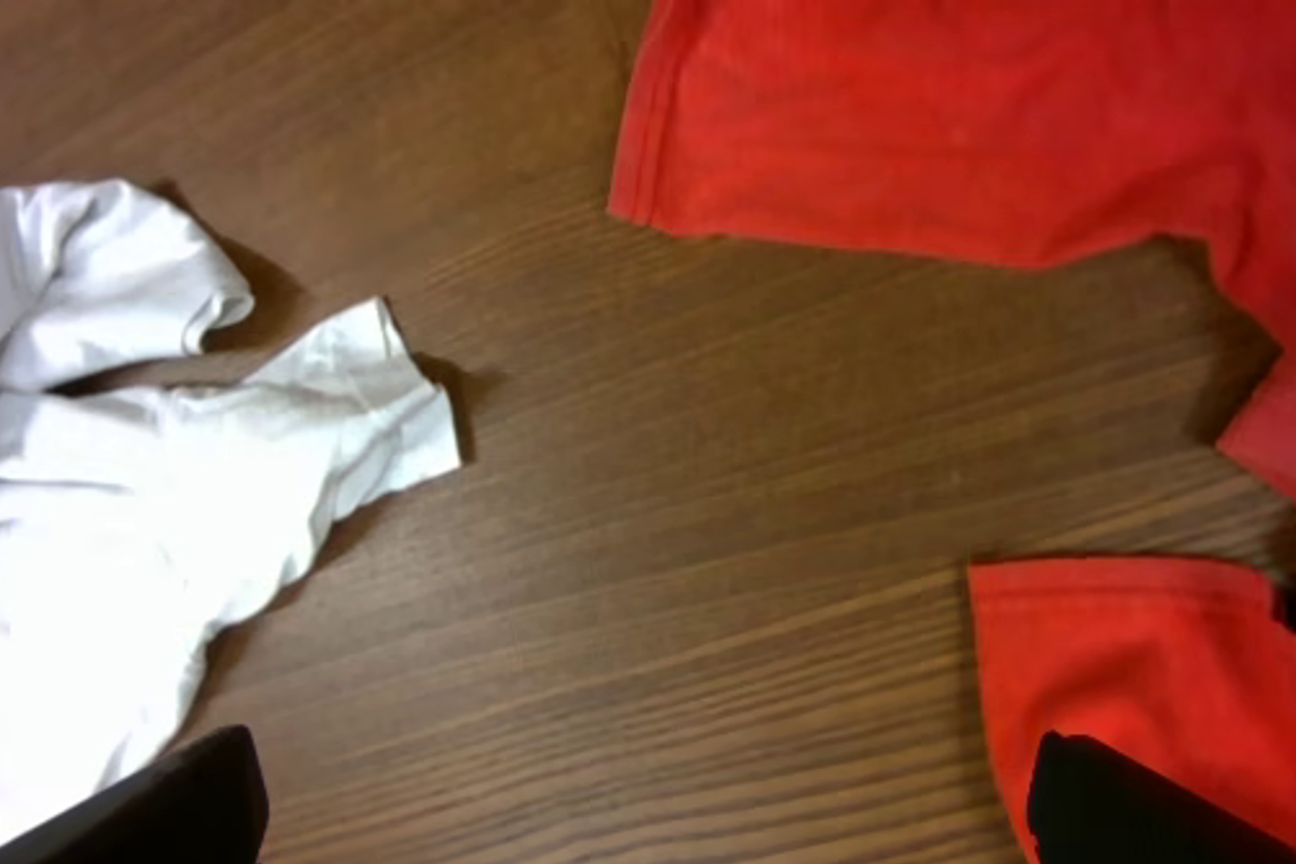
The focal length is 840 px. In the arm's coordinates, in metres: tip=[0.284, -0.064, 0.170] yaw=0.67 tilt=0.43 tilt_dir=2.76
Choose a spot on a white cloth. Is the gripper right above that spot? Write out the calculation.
White cloth: pixel (78, 529)
Going straight down, the gripper lands at: (794, 542)
Offset right in the image ≈ -0.292 m
Offset up in the image ≈ -0.007 m
Image right, in the arm's axes = (cos(yaw), sin(yaw)) = (cos(0.67), sin(0.67)) = (0.784, 0.621)
Image up, in the arm's axes = (-sin(yaw), cos(yaw)) = (-0.621, 0.784)
Move = offset right * image right + offset up * image up = -0.292 * (0.784, 0.621) + (-0.007) * (-0.621, 0.784) = (-0.225, -0.187) m
Goal = tip + move = (0.284, -0.064) + (-0.225, -0.187) = (0.059, -0.251) m
Distance to move = sqrt((-0.225)^2 + (-0.187)^2) = 0.293 m
Lined up (within 0.02 m)? 0.293 >= 0.02, so no
